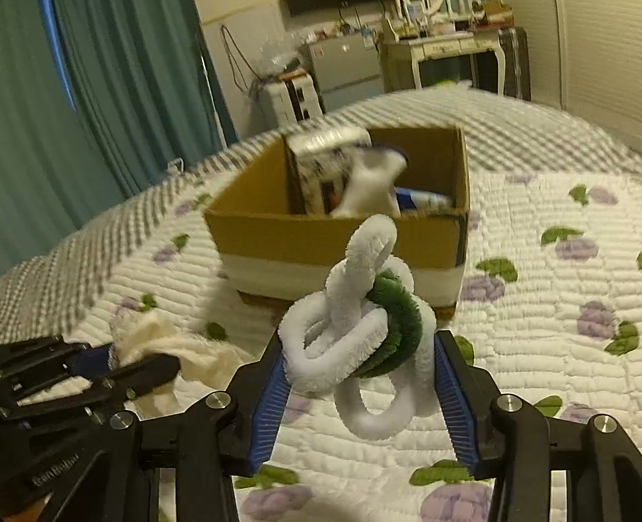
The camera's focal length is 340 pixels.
the spot at (75, 225) depth estimate ... 138.1 centimetres.
depth at the spot at (577, 286) ... 24.4 centimetres.
the spot at (172, 314) depth ... 37.7 centimetres.
the spot at (264, 324) depth estimate ... 32.4 centimetres.
distance from camera to the spot at (261, 252) ... 27.7 centimetres.
the spot at (254, 140) minus the spot at (109, 272) depth ... 21.6 centimetres.
